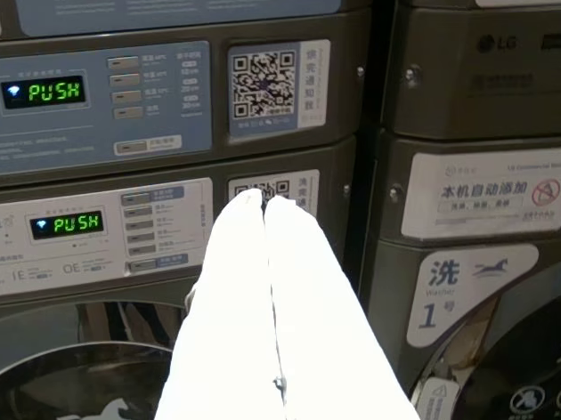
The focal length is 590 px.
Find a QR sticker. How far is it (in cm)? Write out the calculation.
Pixel: (263, 70)
Endpoints: (231, 84), (296, 84)
Span in the image = 296 − 231 = 65 px
Real span ≈ 6.4 cm
Distance from the camera = focal length × real span / span in the image = 590 × 6.4 / 65 = 58.1 cm
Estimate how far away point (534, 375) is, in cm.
84.5
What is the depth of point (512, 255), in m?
0.701
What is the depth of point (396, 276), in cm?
71.3
